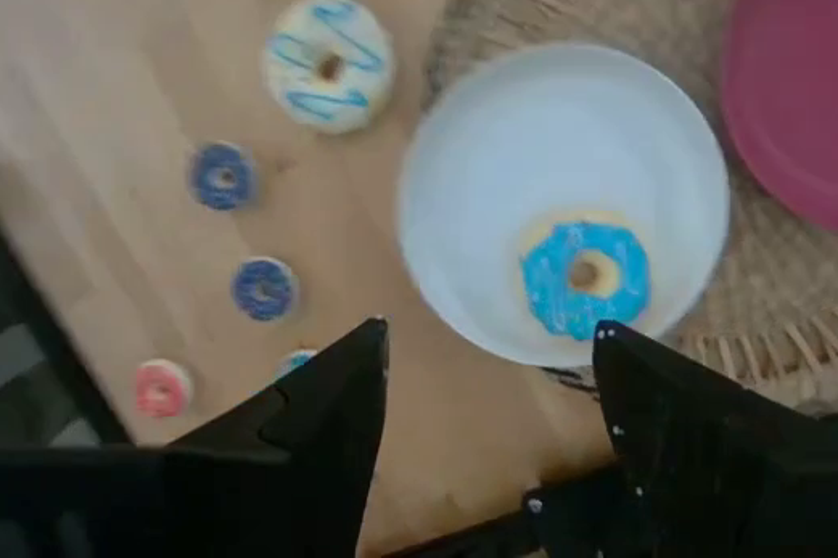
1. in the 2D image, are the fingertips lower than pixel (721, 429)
No.
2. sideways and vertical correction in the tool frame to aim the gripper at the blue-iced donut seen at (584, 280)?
It's 2.9 inches to the right and 2.5 inches down.
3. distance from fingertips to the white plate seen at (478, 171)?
approx 9.4 inches
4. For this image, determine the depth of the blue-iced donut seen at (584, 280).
Close to 12.4 inches.
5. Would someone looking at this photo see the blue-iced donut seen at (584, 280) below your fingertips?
No.
